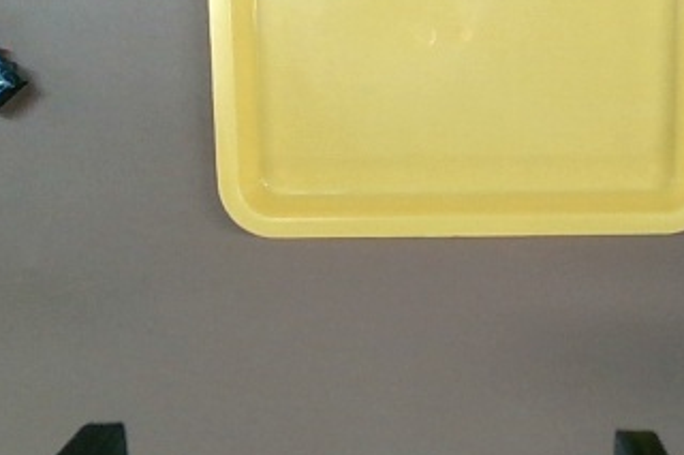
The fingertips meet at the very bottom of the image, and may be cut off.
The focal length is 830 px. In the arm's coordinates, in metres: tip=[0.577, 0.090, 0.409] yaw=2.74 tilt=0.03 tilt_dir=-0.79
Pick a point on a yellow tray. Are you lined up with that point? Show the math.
Yellow tray: pixel (467, 16)
Going straight down, the gripper lands at: (429, 171)
Gap right in the image ~ 0.027 m
Gap up in the image ~ 0.106 m
Image right, in the arm's axes = (cos(yaw), sin(yaw)) = (cos(2.74), sin(2.74)) = (-0.920, 0.391)
Image up, in the arm's axes = (-sin(yaw), cos(yaw)) = (-0.391, -0.920)
Move = gap right * image right + gap up * image up = 0.027 * (-0.920, 0.391) + 0.106 * (-0.391, -0.920) = (-0.066, -0.087) m
New position = tip + move = (0.577, 0.090) + (-0.066, -0.087) = (0.511, 0.003) m
Distance to move = sqrt((-0.066)**2 + (-0.087)**2) = 0.109 m
Lined up (within 0.02 m)? 0.109 >= 0.02, so no
